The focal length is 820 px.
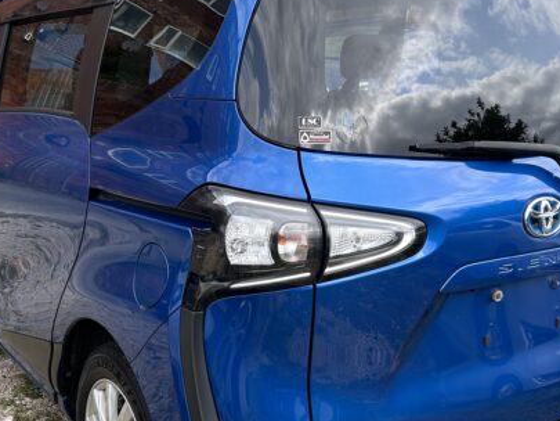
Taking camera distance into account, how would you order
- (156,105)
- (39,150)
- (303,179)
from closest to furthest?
(303,179), (156,105), (39,150)

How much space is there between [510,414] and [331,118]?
3.03 ft

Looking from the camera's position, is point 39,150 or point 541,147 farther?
point 39,150

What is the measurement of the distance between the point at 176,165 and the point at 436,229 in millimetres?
663

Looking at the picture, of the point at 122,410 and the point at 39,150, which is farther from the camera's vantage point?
the point at 39,150

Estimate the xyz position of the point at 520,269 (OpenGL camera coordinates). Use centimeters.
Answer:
(61, -15, -207)

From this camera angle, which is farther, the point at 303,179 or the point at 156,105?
the point at 156,105

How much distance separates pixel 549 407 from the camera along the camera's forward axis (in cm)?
225

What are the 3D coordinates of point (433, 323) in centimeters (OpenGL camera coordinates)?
(37, -27, -199)

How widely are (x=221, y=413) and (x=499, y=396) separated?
0.74m

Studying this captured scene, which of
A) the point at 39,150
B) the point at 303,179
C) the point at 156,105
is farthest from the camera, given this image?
the point at 39,150

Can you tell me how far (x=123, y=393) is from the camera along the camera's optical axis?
2.29 m

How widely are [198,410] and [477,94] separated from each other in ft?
3.53

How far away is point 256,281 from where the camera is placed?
6.09ft

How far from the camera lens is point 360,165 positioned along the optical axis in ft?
6.37

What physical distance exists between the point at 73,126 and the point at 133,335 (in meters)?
0.80

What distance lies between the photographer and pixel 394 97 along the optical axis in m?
2.05

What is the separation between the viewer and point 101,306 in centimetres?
235

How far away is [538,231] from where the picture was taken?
81.9 inches

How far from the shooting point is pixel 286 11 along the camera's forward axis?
6.68 feet

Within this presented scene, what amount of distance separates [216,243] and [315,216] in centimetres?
24

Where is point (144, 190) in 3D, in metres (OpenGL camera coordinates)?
(-0.36, 0.05, -2.16)

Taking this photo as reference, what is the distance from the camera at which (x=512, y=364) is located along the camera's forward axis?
2.13m
